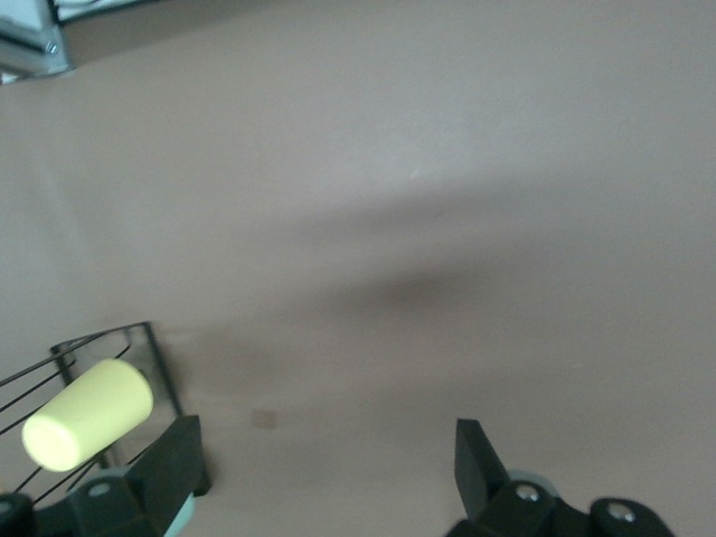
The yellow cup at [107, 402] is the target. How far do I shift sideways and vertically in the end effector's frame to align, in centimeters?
To line the gripper up with the yellow cup at [107, 402] in its own frame, it should move 22.7cm to the left and 9.3cm down.
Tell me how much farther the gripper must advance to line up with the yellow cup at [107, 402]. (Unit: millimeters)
Moving straight along its axis, the tool tip reaches the level of the yellow cup at [107, 402] after 237mm.
